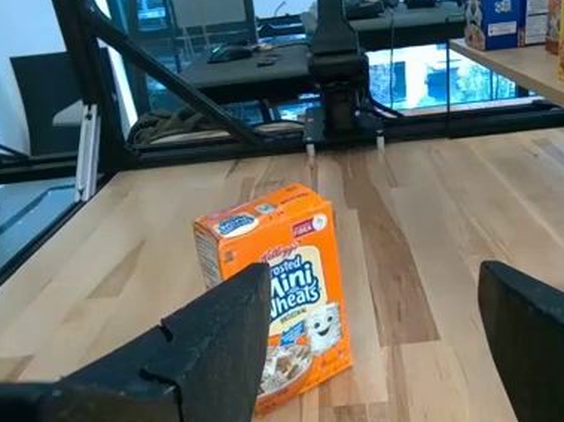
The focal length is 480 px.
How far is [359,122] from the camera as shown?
759 millimetres

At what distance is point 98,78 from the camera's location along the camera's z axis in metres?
0.73

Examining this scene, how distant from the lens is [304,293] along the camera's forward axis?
292 millimetres

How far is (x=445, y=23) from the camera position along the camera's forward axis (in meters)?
1.06

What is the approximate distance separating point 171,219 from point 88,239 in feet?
0.31

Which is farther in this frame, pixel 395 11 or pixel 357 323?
pixel 395 11

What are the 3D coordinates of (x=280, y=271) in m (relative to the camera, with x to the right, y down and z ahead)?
(0.000, 0.035, 0.281)

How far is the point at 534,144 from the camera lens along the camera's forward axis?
2.146ft

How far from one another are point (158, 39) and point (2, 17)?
6.570 ft

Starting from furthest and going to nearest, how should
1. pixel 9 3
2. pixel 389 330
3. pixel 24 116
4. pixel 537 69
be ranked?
pixel 24 116 > pixel 9 3 > pixel 537 69 > pixel 389 330

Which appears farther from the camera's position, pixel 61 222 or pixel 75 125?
pixel 75 125

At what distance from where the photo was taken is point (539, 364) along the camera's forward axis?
76 mm

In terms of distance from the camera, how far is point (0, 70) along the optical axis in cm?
348.9

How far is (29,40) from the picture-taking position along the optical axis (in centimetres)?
333.3

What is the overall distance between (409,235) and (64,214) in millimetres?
447

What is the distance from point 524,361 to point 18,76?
155.76 inches

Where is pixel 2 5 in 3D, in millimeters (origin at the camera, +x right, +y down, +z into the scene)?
(-1777, -1321, 3253)

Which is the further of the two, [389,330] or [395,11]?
[395,11]

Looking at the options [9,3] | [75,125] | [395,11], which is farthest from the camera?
[9,3]

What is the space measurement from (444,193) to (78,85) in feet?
1.79

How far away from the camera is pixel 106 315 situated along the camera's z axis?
0.43m

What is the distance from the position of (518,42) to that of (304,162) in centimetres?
32.8

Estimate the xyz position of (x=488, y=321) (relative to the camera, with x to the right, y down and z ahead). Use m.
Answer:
(0.042, 0.023, 0.095)
